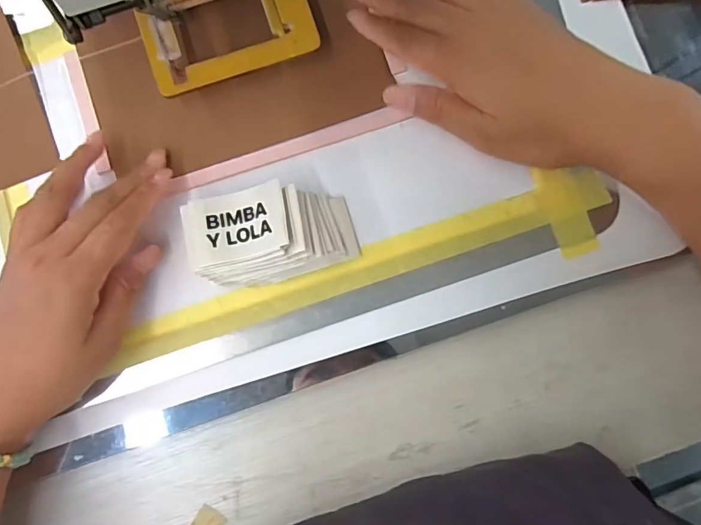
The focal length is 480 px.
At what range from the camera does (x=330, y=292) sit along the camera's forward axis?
295mm

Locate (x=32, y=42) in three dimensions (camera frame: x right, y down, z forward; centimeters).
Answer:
(-21.5, -14.9, 30.3)

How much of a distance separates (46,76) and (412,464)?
0.35 m

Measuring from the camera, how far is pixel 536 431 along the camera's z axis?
1.023ft

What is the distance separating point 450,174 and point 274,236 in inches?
4.86

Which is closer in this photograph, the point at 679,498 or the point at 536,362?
the point at 536,362

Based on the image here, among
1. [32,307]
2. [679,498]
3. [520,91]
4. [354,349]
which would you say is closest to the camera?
[32,307]

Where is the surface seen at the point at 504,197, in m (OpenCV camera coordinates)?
(0.097, -0.042, 0.311)

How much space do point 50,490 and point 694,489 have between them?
1.03 meters

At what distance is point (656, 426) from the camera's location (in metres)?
0.32

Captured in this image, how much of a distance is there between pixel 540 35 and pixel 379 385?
0.23m

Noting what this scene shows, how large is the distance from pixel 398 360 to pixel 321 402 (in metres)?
0.06

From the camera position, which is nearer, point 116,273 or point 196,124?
point 116,273

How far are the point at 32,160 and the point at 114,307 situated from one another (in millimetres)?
146

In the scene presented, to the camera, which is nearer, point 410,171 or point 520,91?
point 520,91

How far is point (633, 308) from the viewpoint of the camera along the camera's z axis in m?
0.33

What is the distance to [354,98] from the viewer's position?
31.3 centimetres

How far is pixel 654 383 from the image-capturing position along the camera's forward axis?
12.89 inches

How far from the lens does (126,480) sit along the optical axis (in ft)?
0.97

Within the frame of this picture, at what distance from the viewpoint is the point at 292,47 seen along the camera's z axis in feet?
0.96

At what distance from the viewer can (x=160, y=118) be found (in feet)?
0.99

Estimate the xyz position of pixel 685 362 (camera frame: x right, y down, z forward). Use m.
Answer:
(0.217, 0.065, 0.329)

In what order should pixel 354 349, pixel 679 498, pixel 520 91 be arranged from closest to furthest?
pixel 520 91 < pixel 354 349 < pixel 679 498
